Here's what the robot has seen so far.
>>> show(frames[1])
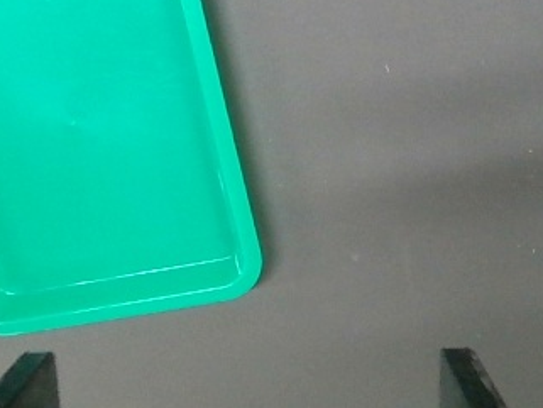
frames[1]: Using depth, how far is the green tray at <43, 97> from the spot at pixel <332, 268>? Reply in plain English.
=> It's about 27.4cm.
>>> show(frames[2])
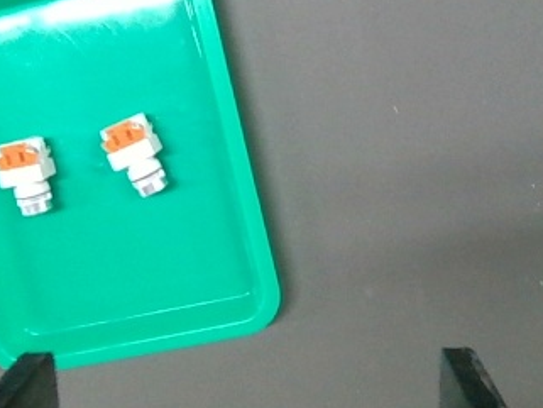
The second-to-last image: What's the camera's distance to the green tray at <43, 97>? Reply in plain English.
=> About 52.2cm.
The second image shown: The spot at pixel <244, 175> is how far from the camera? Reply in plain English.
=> About 52.9cm from the camera.
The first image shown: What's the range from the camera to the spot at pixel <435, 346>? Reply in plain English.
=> Depth: 57.7cm.
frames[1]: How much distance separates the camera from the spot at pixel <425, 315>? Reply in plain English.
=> Around 56.8cm.
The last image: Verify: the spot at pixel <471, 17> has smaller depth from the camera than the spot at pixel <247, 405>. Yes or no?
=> Yes
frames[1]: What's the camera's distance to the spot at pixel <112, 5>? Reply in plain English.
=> 49.2cm from the camera.
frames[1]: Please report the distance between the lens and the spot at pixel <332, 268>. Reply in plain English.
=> The depth is 55.9cm.
